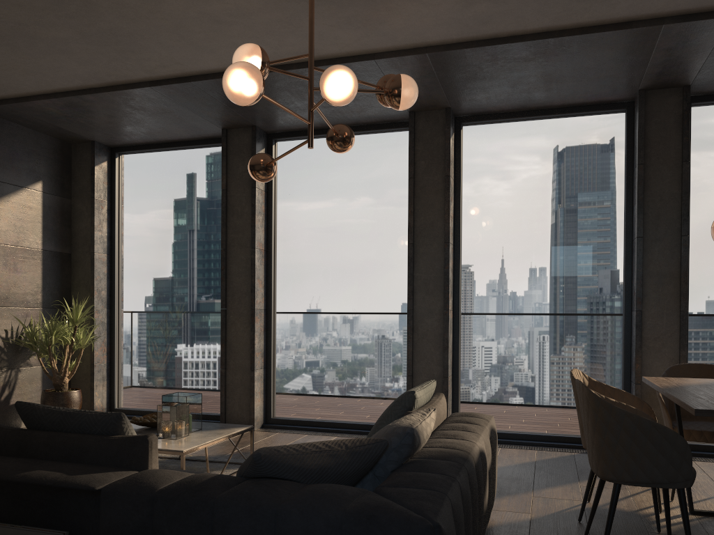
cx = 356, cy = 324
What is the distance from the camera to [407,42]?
431 cm

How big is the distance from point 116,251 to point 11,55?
2597 mm

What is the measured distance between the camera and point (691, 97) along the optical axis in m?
5.14

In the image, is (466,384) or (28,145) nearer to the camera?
(466,384)

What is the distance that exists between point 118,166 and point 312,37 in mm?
4283

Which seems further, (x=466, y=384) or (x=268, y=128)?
(x=268, y=128)

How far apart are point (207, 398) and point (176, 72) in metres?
3.27

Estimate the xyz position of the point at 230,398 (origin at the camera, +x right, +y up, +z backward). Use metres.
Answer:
(-1.27, -0.75, -6.19)

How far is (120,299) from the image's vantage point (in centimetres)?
688

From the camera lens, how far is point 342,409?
612 centimetres

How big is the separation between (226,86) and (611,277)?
3903mm

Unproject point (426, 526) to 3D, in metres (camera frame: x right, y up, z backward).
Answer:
(0.19, -0.55, -1.68)

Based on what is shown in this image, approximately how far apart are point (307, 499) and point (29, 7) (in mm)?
3738

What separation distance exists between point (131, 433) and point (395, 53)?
132 inches

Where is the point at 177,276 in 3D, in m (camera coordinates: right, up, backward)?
(-1.94, 0.52, -6.66)

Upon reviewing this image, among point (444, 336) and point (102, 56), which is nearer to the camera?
point (102, 56)

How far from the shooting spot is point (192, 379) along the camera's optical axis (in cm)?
662

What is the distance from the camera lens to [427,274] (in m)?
5.58

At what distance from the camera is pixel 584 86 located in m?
4.97

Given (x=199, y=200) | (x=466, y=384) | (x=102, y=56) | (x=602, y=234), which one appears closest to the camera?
(x=102, y=56)

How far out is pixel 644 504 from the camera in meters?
3.76

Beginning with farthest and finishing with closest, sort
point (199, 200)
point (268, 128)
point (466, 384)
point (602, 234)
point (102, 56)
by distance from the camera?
point (199, 200) → point (268, 128) → point (466, 384) → point (602, 234) → point (102, 56)

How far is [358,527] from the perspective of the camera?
5.68 feet
